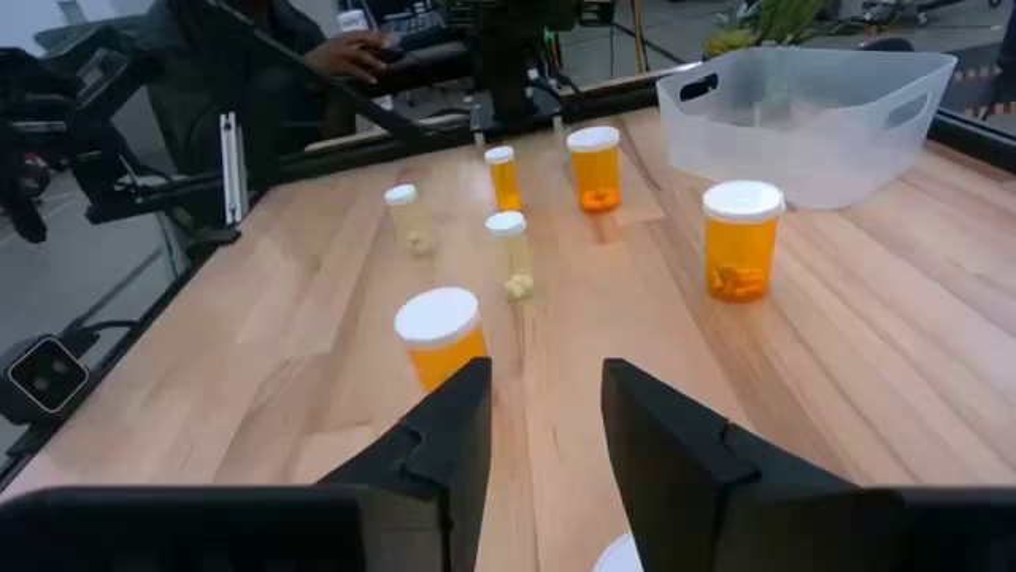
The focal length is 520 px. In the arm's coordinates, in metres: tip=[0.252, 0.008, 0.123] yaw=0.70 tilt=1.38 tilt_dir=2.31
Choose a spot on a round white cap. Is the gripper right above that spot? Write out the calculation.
Round white cap: at (591, 140)
Going straight down, the gripper lands: below the picture
Gap right in the picture ≈ 0.048 m
Gap up in the picture ≈ 0.355 m
Picture right, in the arm's axes = (cos(yaw), sin(yaw)) = (cos(0.70), sin(0.70)) = (0.765, 0.644)
Picture up, in the arm's axes = (-sin(yaw), cos(yaw)) = (-0.644, 0.765)
Move = gap right × picture right + gap up × picture up = 0.048 × (0.765, 0.644) + 0.355 × (-0.644, 0.765) = (-0.192, 0.302) m
Goal = tip + move = (0.252, 0.008) + (-0.192, 0.302) = (0.060, 0.310) m
Distance to move = √((-0.192)² + 0.302²) = 0.358 m
Lined up (within 0.02 m)? 0.358 ≥ 0.02, so no
